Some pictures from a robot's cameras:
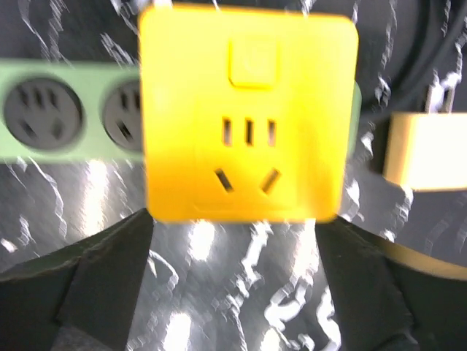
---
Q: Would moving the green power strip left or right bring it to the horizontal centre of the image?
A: Right
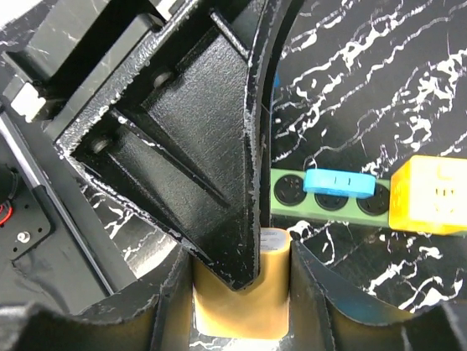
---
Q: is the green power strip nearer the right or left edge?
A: Right
